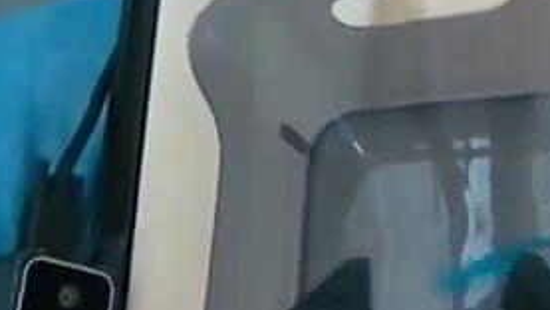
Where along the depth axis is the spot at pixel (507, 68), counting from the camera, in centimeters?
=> 22.8 centimeters.
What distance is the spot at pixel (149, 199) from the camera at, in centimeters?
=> 29.3 centimeters.
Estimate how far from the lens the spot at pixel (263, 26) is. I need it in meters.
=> 0.216 meters.
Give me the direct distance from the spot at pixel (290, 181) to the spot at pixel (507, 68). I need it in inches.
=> 3.7 inches.
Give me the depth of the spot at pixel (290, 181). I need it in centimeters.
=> 26.1 centimeters.
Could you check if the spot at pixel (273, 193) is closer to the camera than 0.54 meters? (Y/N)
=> Y.
